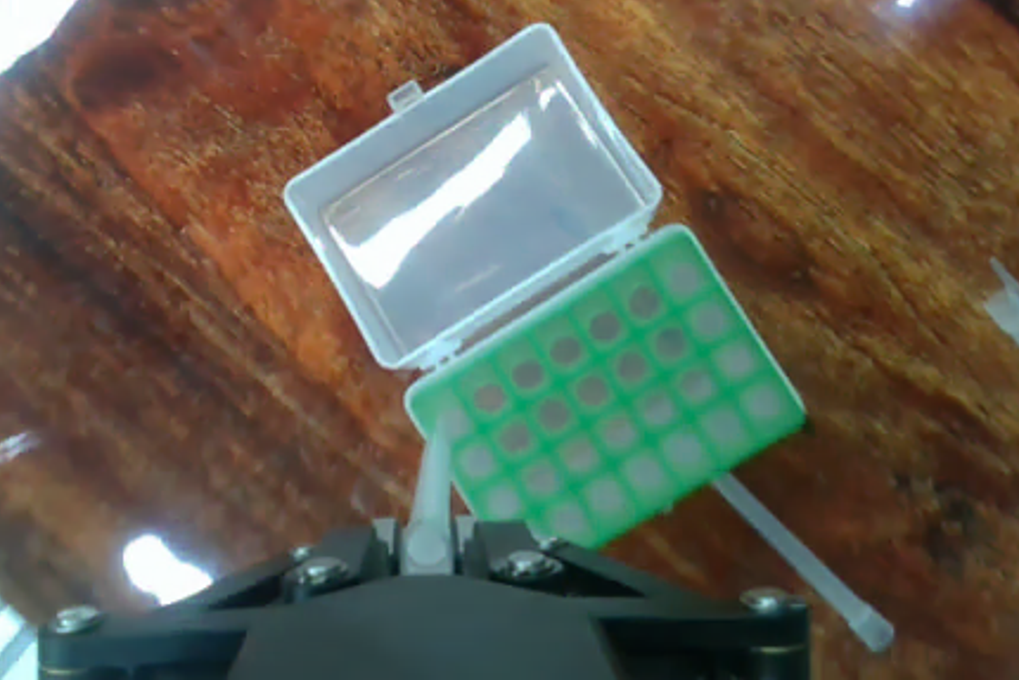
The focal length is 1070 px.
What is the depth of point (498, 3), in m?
0.528
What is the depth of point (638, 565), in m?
0.536
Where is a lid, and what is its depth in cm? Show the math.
Position in the image: (496, 185)
Opposite edges: (334, 279), (602, 108)
Apparent size = sqrt((602 - 334)^2 + (279 - 108)^2) = 318 px
Actual size ≈ 15.2 cm
Distance = focal length * actual size / apparent size = 1070 * 15.2 / 318 = 51.1 cm
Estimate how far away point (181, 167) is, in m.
0.542
